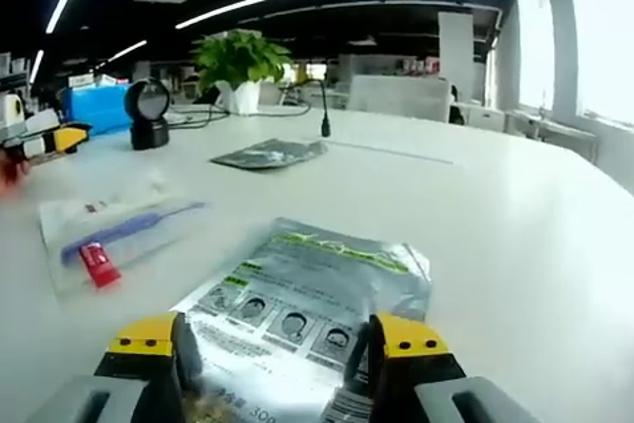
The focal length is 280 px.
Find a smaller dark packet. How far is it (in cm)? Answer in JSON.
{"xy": [270, 154], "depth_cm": 40.4}
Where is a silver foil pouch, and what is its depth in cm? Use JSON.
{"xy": [298, 314], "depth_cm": 12.4}
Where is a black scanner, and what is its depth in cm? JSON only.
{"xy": [149, 112], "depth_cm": 48.4}
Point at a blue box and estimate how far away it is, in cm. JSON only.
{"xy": [100, 105], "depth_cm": 67.1}
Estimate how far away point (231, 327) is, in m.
0.116
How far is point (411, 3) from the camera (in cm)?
390.9
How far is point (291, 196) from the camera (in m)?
0.277
